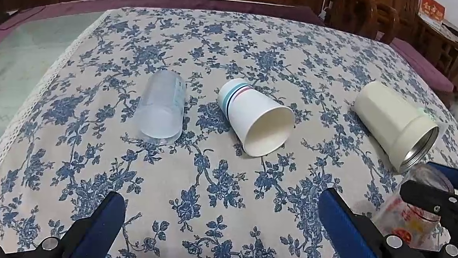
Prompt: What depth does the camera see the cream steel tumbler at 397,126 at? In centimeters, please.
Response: 26.5 centimeters

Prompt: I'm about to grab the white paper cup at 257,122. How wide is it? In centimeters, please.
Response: 5.9 centimeters

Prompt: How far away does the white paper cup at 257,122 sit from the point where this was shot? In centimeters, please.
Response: 24.8 centimeters

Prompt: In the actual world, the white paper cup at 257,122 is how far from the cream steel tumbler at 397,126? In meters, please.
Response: 0.204 meters

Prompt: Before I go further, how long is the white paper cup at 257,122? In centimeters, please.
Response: 10.0 centimeters

